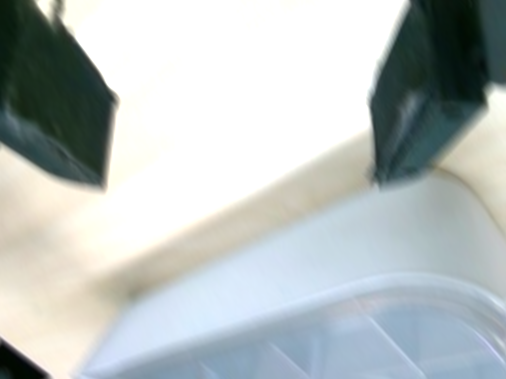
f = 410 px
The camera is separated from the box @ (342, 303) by 15 cm.
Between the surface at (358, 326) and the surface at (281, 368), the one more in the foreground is the surface at (358, 326).
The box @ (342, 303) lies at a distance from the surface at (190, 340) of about 9 cm.
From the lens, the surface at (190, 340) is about 21 cm away.
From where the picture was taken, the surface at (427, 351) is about 15 cm away.
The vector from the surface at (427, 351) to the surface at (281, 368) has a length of 7 cm.
